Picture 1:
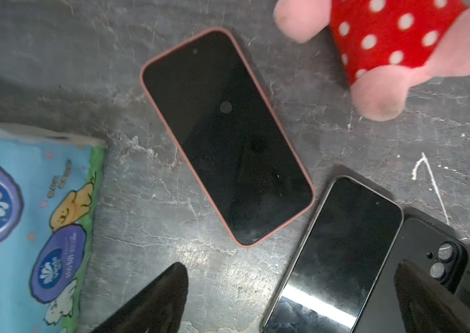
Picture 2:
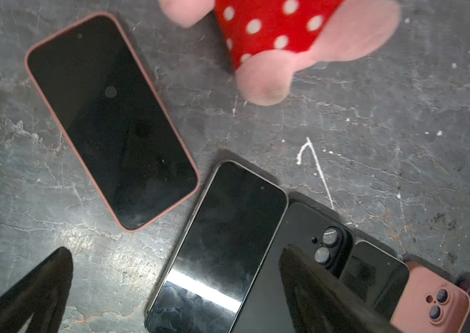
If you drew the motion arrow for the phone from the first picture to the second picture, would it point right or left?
left
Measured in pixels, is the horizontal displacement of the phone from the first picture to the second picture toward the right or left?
left
